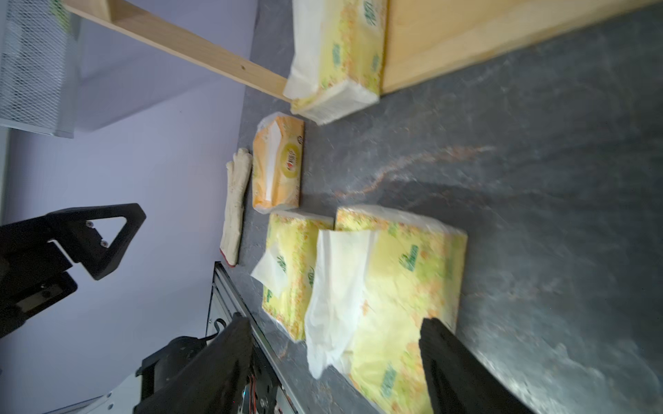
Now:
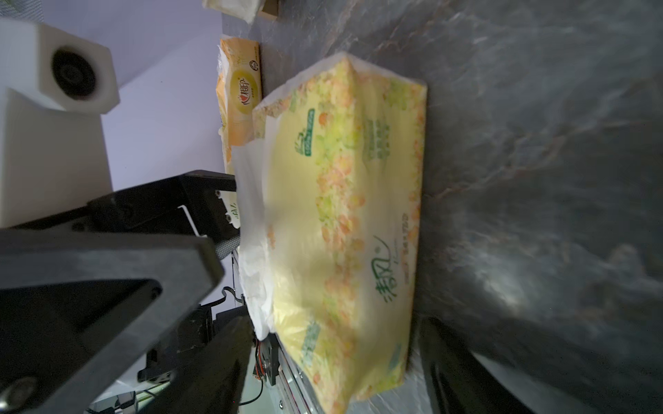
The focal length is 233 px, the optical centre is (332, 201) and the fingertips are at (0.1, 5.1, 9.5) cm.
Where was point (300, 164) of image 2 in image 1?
[402, 272]
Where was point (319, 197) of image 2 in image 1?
[414, 294]
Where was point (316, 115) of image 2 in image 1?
[418, 250]
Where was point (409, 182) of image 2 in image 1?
[454, 286]
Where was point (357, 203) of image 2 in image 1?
[440, 304]
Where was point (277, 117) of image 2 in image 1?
[374, 230]
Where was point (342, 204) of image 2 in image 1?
[431, 303]
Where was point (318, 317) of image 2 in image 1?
[395, 366]
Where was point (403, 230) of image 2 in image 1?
[452, 316]
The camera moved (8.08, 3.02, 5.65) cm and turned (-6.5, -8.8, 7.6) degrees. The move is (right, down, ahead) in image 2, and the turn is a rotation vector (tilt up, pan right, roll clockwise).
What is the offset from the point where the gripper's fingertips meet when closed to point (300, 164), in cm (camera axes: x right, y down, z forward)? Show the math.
In image 1: (402, 272)
Lens distortion: small
Corrected for the turn = (402, 272) rotated by (6.5, 8.8, -7.6) degrees = (448, 235)
Disparity in x = 448 - 300 = 148 px
Pixels from centre = 448 - 332 = 116 px
Depth = (focal length × move right - pixels from centre × move ahead) / disparity = (233 × 8.08 - 116 × 5.65) / 148 = (1882.64 - 655.4) / 148 = 1227.24 / 148 = 8.3 cm
Right of the camera = (x - centre x) × depth / focal length = (300 - 332) × 8.3 / 233 = -1.1 cm
Down from the camera = (y - centre y) × depth / focal length = (164 - 201) × 8.3 / 233 = -1.3 cm
Offset = (right, down, depth) - fingertips = (-1.1, -1.3, 8.3) - (0.1, 5.1, 9.5) = (-1.2, -6.4, -1.2) cm
Between the fingers? no
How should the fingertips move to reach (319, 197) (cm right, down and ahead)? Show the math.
In image 1: (414, 294)
Lens distortion: small
Corrected for the turn = (414, 294) rotated by (6.5, 8.8, -7.6) degrees = (463, 256)
Disparity in x = 463 - 319 = 144 px
Pixels from centre = 463 - 332 = 131 px
Depth = (focal length × move right - pixels from centre × move ahead) / disparity = (233 × 8.08 - 131 × 5.65) / 144 = (1882.64 - 740.15) / 144 = 1142.49 / 144 = 7.9 cm
Right of the camera = (x - centre x) × depth / focal length = (319 - 332) × 7.9 / 233 = -0.4 cm
Down from the camera = (y - centre y) × depth / focal length = (197 - 201) × 7.9 / 233 = -0.1 cm
Offset = (right, down, depth) - fingertips = (-0.4, -0.1, 7.9) - (0.1, 5.1, 9.5) = (-0.5, -5.2, -1.6) cm
Between the fingers? no
